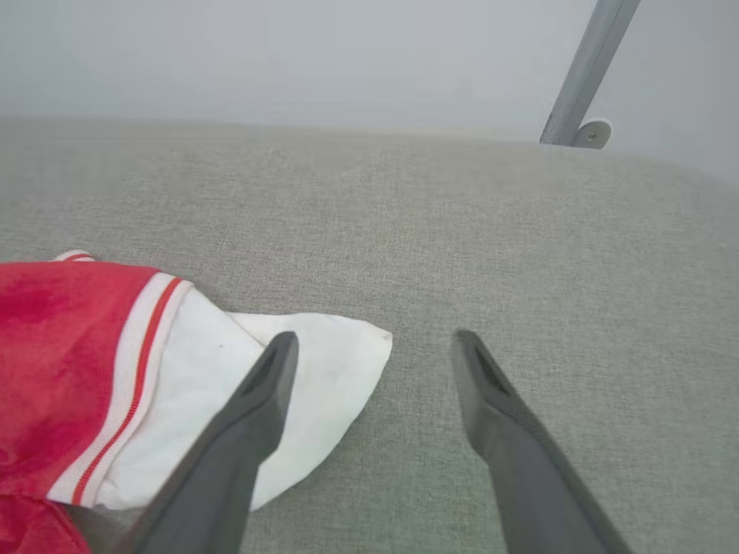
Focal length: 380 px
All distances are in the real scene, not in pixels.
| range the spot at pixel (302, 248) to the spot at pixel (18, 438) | 151 millimeters |
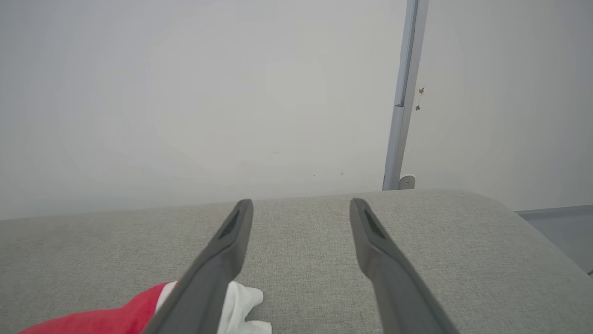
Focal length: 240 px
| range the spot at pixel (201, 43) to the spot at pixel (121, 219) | 325 millimeters |
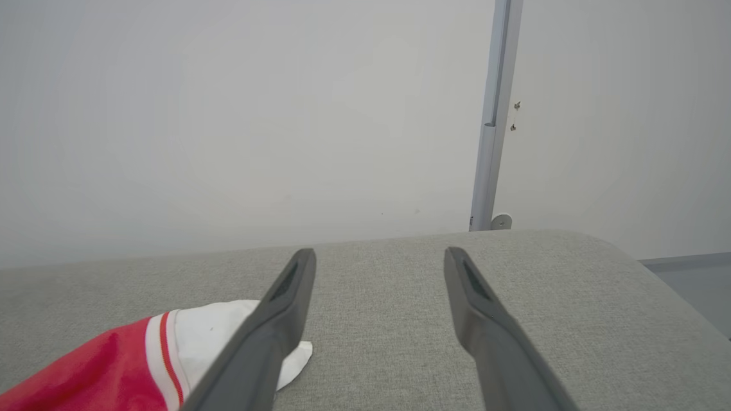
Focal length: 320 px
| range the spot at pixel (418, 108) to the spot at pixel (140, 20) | 396 millimeters |
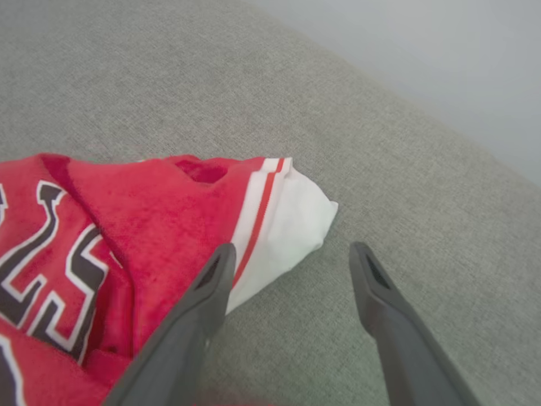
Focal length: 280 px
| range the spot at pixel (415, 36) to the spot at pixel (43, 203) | 342 millimeters |
